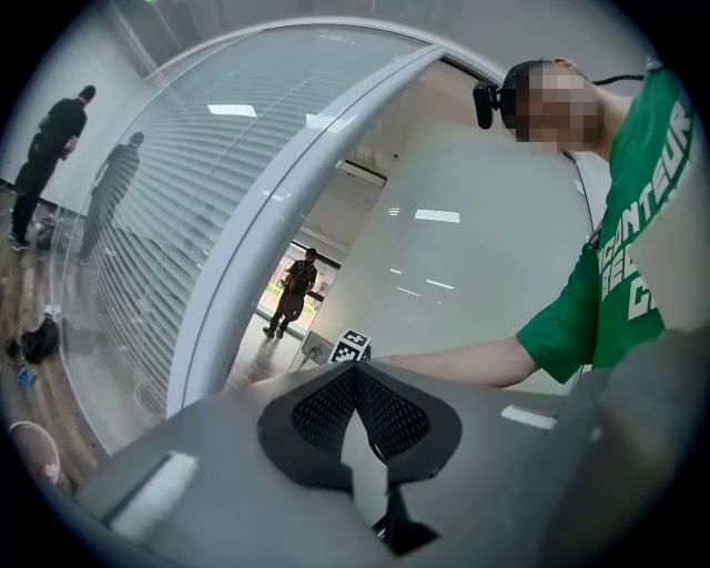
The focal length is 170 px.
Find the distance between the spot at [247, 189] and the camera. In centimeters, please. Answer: 19.4 cm
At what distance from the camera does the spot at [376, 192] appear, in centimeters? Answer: 328.4 cm
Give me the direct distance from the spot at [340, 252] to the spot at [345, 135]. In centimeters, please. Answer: 369.7 cm
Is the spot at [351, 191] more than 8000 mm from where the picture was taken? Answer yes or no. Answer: no
